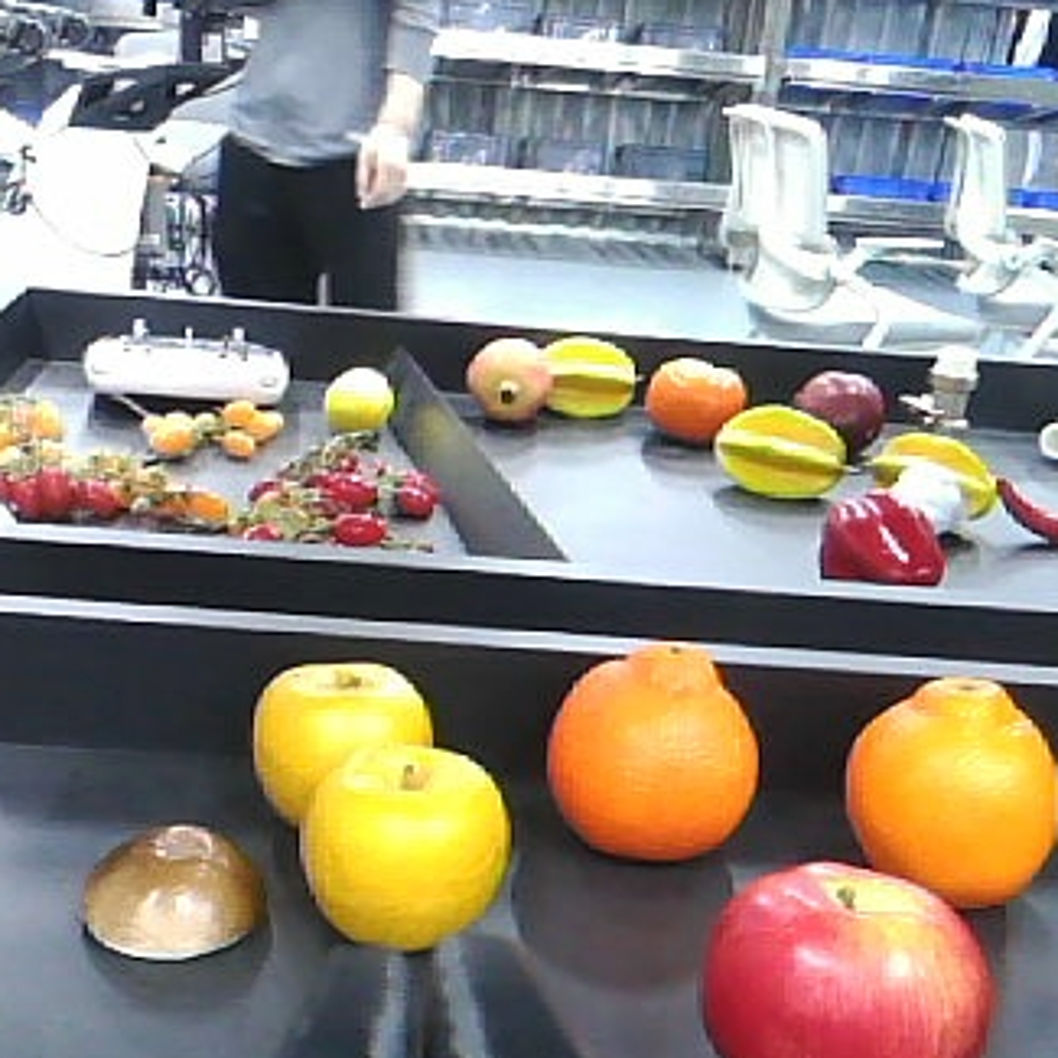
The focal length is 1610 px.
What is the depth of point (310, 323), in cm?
153.0
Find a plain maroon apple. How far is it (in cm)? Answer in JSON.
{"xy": [844, 978], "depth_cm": 53.1}
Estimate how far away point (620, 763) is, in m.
0.712
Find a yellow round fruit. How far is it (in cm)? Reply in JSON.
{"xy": [405, 831], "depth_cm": 62.4}
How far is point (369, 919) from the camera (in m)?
0.628
